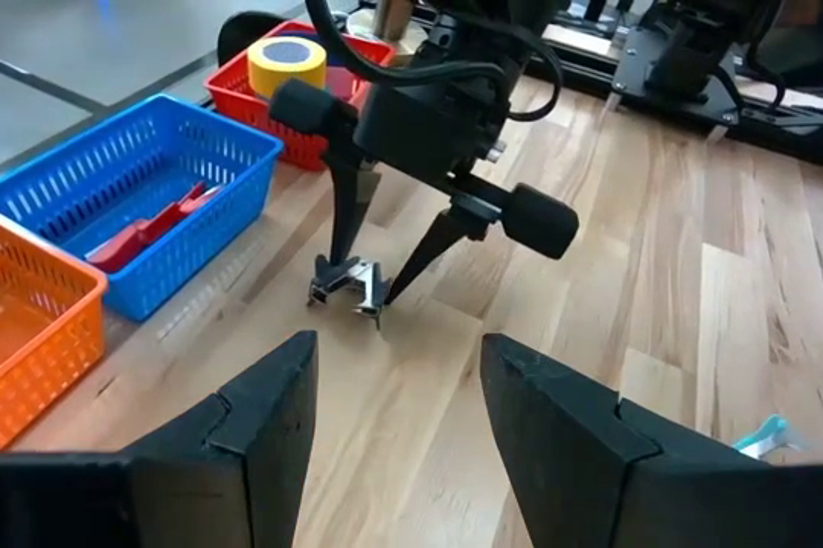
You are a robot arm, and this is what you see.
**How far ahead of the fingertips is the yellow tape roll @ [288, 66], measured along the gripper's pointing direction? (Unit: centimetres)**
30.5

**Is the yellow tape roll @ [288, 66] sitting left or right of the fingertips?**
left

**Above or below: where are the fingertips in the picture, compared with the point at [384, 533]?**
above

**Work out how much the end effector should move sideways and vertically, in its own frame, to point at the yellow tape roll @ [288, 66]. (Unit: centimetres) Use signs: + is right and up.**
-6.2, 8.0

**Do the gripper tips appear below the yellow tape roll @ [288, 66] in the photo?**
yes

